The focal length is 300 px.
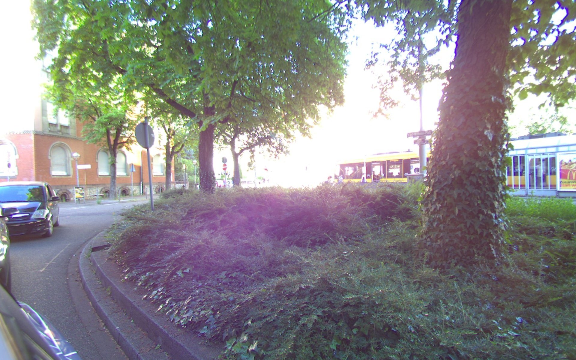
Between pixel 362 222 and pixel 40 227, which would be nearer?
pixel 362 222

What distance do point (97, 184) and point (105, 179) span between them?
39.1 inches

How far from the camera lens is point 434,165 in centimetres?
340

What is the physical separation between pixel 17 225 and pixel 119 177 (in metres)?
24.5

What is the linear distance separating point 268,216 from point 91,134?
2373 cm

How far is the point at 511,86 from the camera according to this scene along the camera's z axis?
9.84ft

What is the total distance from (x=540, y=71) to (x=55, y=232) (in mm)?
11974

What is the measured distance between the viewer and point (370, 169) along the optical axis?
28.2 meters

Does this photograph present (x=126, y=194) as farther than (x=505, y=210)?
Yes

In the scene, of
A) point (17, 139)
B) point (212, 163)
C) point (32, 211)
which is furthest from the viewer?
point (17, 139)

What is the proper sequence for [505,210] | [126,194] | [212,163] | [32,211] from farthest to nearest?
1. [126,194]
2. [212,163]
3. [32,211]
4. [505,210]

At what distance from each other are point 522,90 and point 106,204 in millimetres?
24979

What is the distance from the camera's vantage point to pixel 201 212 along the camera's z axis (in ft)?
17.4

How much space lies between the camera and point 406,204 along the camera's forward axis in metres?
5.62

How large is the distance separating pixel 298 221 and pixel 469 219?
294cm

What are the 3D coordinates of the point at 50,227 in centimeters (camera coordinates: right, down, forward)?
(-674, 135, 865)

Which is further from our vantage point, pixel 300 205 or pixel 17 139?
pixel 17 139

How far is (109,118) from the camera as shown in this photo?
22.0 meters

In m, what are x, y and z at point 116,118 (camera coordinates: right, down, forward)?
(-11.98, -4.21, 21.50)

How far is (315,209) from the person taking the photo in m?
5.10

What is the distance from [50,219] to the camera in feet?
28.5

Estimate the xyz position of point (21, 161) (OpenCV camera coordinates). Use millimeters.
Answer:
(-19237, -1225, 21939)

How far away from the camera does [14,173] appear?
22.0m
